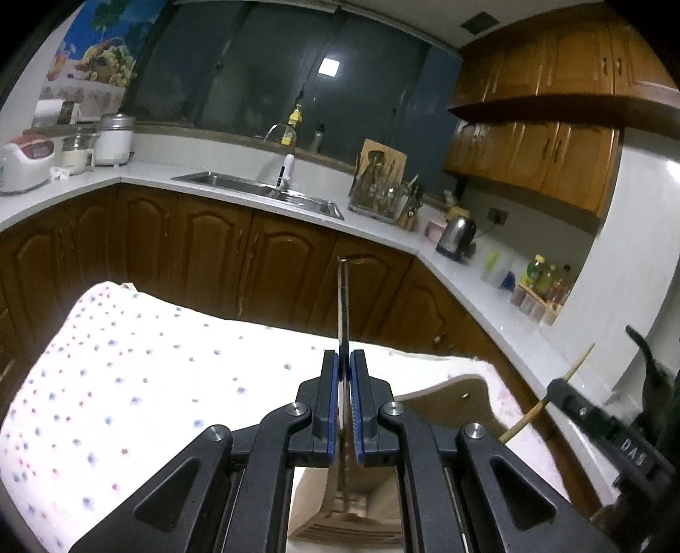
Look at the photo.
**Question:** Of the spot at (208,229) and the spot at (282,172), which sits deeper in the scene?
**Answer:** I'd go with the spot at (282,172).

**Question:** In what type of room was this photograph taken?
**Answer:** A kitchen.

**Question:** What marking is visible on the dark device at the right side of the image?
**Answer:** The letters "DAS".

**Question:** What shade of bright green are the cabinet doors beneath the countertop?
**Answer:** They are brown, not green.

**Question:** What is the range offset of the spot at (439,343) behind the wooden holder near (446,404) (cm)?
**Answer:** by 67.3 centimetres

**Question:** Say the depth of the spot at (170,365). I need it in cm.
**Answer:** 24.3 centimetres from the camera.

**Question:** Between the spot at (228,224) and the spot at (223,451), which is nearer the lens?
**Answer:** Looks like the spot at (223,451).

